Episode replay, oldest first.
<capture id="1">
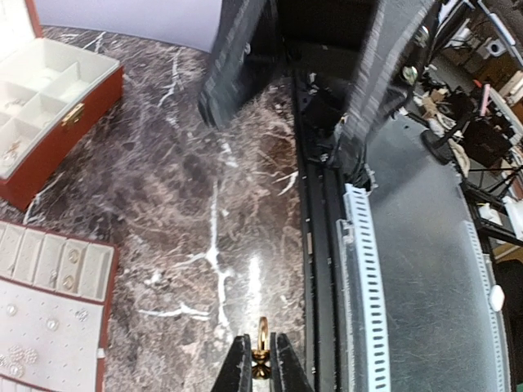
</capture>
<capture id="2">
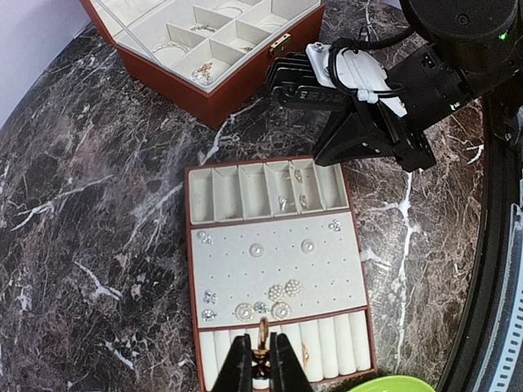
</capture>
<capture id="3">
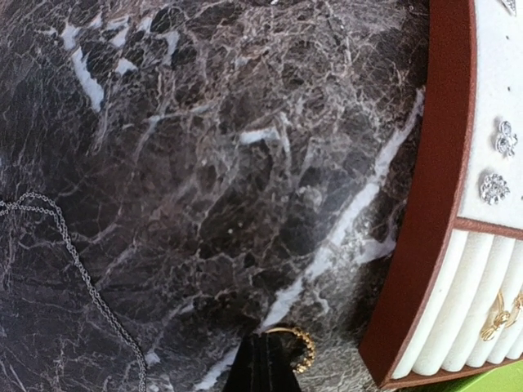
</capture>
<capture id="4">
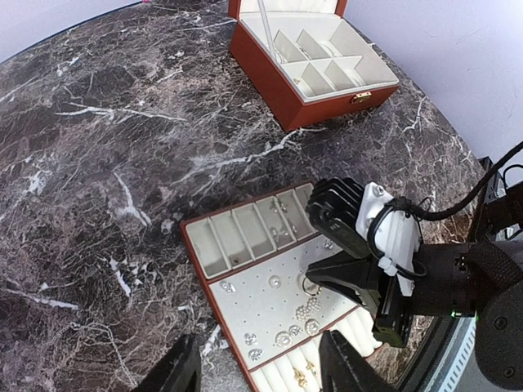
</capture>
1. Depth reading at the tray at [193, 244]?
0.251 meters
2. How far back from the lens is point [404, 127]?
0.452 meters
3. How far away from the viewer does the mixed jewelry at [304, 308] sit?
0.253 meters
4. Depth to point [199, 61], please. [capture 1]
0.488 meters
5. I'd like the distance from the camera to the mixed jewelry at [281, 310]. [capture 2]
0.222 meters
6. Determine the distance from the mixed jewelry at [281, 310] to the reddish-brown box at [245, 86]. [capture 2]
0.236 meters
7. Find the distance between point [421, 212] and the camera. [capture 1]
0.478 meters
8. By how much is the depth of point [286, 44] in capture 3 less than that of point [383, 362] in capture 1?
0.213 meters
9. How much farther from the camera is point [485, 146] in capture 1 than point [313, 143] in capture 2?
2.317 meters
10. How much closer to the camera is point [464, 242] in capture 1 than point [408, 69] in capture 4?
0.108 meters
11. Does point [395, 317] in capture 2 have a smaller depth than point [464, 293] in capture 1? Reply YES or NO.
YES
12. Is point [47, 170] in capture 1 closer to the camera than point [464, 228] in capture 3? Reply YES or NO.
NO
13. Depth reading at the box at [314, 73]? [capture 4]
0.383 meters
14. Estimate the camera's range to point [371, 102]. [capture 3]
0.081 meters
